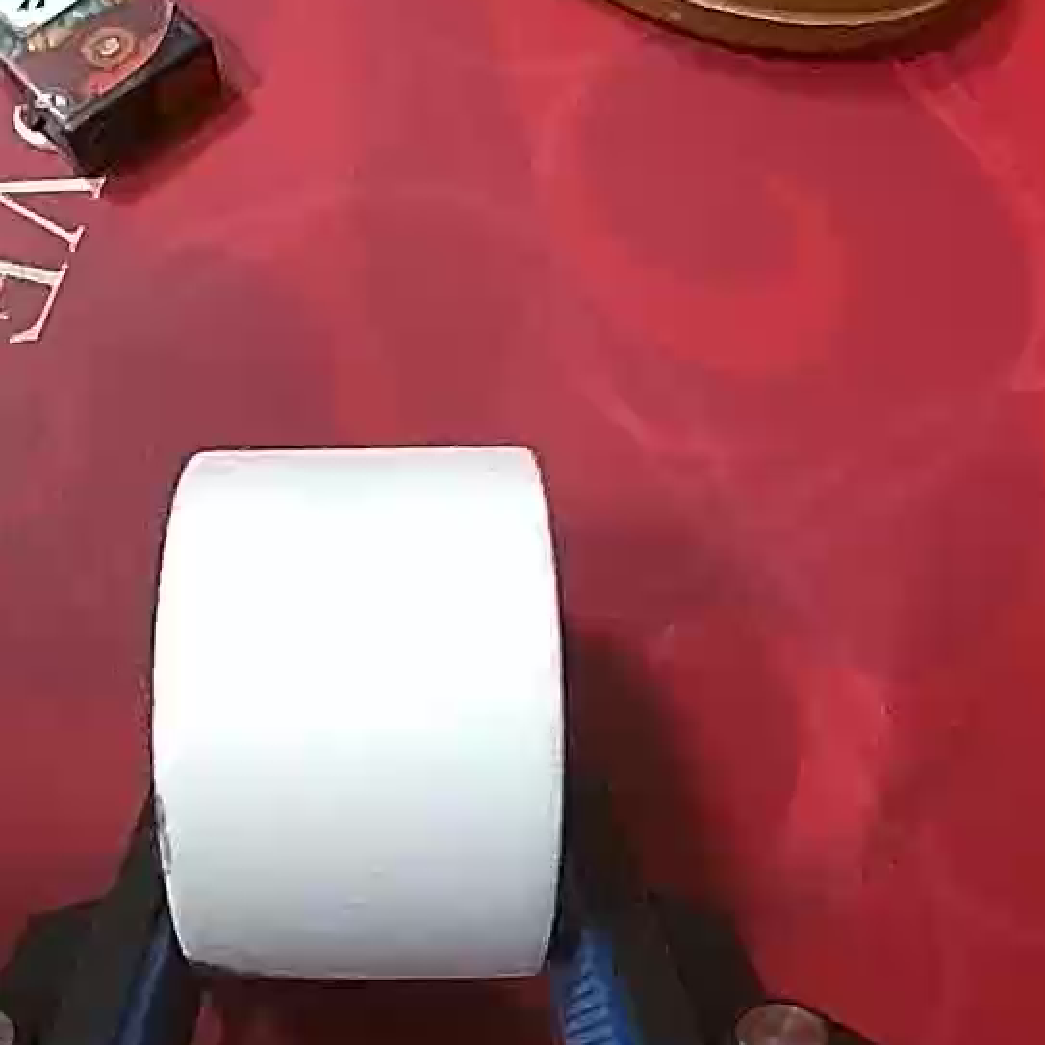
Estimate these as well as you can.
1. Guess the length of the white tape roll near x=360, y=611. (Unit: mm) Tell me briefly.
Best guess, 43 millimeters.
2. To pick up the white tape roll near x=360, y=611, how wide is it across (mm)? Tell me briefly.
Around 30 millimeters, I'd say.
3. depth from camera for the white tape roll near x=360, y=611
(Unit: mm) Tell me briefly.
It's 87 millimeters away.
